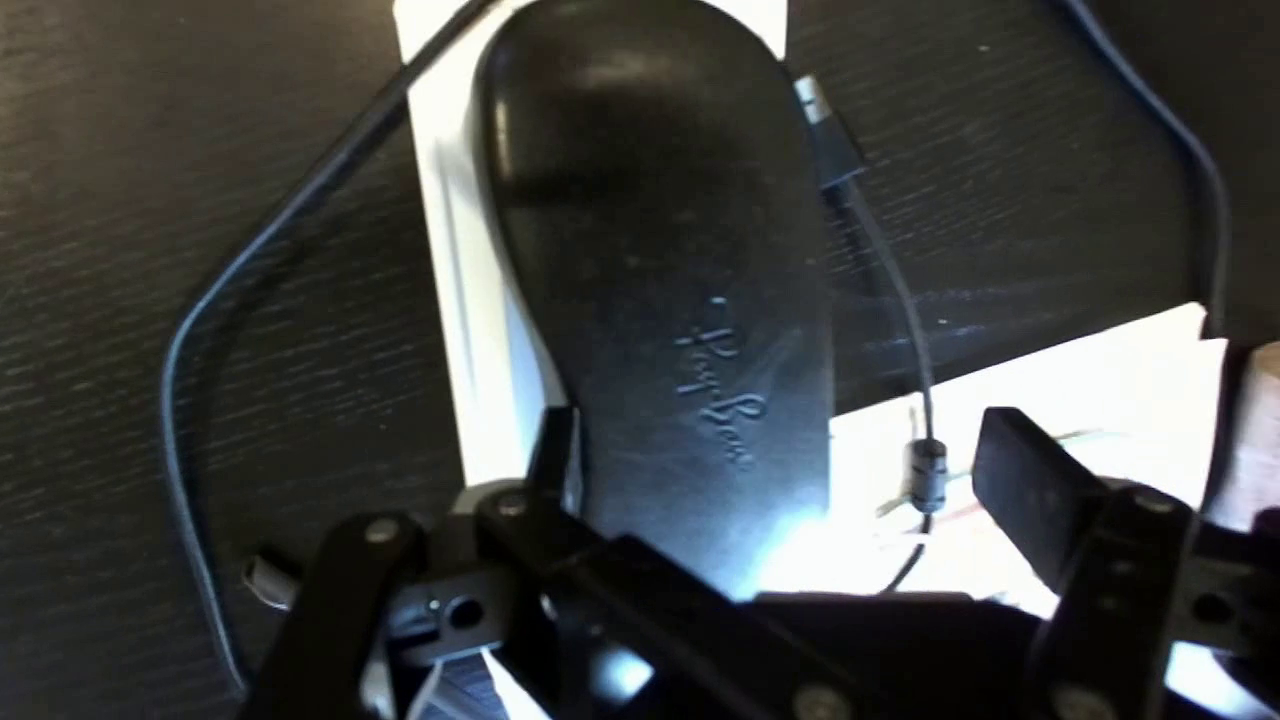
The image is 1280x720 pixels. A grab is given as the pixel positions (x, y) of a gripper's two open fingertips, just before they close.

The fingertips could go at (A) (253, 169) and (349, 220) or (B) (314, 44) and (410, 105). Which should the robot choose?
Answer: A

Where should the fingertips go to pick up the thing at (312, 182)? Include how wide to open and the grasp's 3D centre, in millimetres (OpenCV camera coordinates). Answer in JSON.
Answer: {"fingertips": [[254, 156], [343, 230]], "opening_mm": 26, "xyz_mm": [-87, -42, 185]}

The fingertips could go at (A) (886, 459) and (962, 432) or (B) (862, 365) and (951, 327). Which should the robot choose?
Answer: A

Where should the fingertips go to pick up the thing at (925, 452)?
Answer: [[882, 466], [965, 431]]

